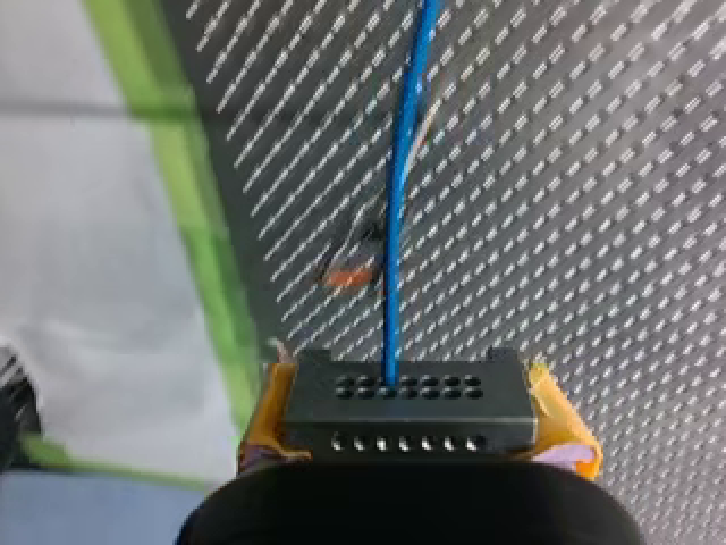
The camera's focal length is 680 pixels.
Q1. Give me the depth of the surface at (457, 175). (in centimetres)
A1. 42.9

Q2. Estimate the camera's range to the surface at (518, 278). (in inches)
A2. 18.2

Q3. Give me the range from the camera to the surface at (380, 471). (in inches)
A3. 3.3

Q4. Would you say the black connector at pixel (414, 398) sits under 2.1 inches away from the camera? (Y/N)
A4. N

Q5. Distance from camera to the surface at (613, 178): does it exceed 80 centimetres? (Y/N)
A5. N

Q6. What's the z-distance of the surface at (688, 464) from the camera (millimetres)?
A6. 527

